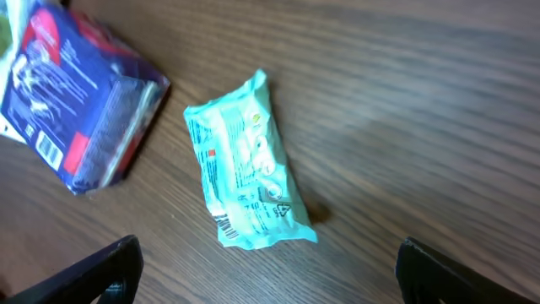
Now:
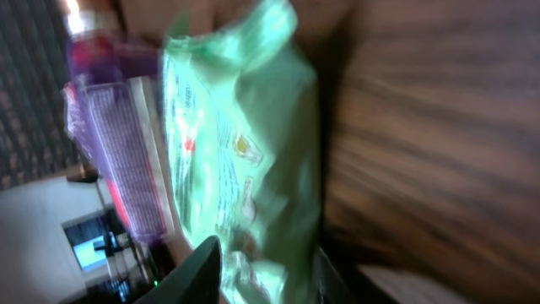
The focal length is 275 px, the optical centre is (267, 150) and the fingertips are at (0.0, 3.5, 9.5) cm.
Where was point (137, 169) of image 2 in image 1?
[114, 136]
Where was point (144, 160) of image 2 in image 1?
[122, 132]
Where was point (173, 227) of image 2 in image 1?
[103, 184]
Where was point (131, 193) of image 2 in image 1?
[96, 151]
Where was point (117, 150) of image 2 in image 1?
[112, 119]
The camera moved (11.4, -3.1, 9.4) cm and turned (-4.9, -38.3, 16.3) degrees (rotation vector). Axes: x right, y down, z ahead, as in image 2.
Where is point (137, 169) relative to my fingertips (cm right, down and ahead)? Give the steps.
Match in image 1: (114, 136)
Lens distortion: small
With the camera's turn undone = (114, 136) rotated by (4.9, 38.3, -16.3) degrees = (308, 128)
Shift in x = 308 - 137 = 171 px
Pixels from centre = 308 - 267 = 41 px
Depth = (focal length × move right - pixels from centre × move ahead) / shift = (275 × 11.4 - 41 × 9.4) / 171 = (3135 - 385.4) / 171 = 2749.6 / 171 = 16.1 cm
Right of the camera = (x - centre x) × depth / focal length = (137 - 267) × 16.1 / 275 = -7.6 cm
Down from the camera = (y - centre y) × depth / focal length = (169 - 150) × 16.1 / 275 = 1.1 cm
Offset = (right, down, depth) - fingertips = (-7.6, 1.1, 16.1) - (0.0, 3.5, 9.5) = (-7.6, -2.4, 6.6) cm
If I closed now, would that point be between the fingertips? no
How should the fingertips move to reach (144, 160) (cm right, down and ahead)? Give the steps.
Match in image 1: (122, 132)
Lens distortion: small
With the camera's turn undone = (122, 132) rotated by (4.9, 38.3, -16.3) degrees = (313, 123)
Shift in x = 313 - 144 = 169 px
Pixels from centre = 313 - 267 = 46 px
Depth = (focal length × move right - pixels from centre × move ahead) / shift = (275 × 11.4 - 46 × 9.4) / 169 = (3135 - 432.4) / 169 = 2702.6 / 169 = 16.0 cm
Right of the camera = (x - centre x) × depth / focal length = (144 - 267) × 16.0 / 275 = -7.2 cm
Down from the camera = (y - centre y) × depth / focal length = (160 - 150) × 16.0 / 275 = 0.6 cm
Offset = (right, down, depth) - fingertips = (-7.2, 0.6, 16.0) - (0.0, 3.5, 9.5) = (-7.2, -2.9, 6.5) cm
If I closed now, would that point be between the fingertips? no
